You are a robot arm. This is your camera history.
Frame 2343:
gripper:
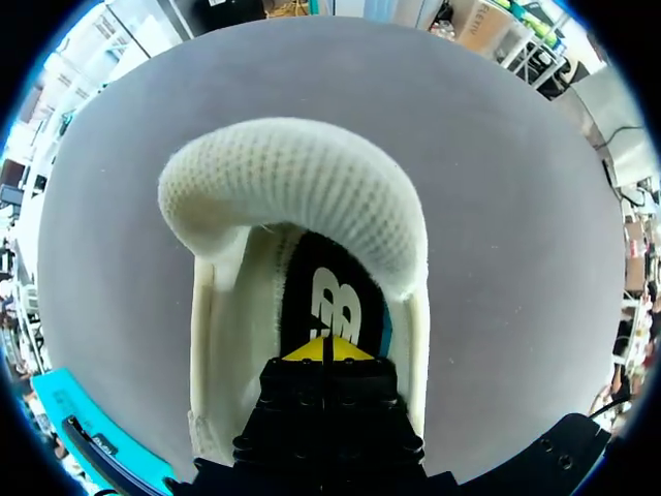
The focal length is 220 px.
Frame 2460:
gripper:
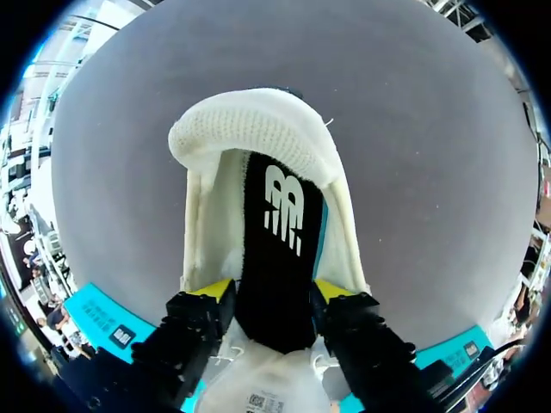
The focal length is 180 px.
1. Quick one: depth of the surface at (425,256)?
15.2 centimeters
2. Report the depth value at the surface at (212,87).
14.2 centimeters
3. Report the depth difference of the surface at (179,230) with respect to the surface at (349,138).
4.6 centimeters
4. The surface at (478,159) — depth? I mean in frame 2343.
14.4 centimeters
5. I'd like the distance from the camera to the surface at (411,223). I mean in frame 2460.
14.7 centimeters
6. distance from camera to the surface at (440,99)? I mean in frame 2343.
14.9 centimeters
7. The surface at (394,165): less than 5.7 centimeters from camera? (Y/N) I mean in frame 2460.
N
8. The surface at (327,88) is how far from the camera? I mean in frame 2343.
14.9 centimeters
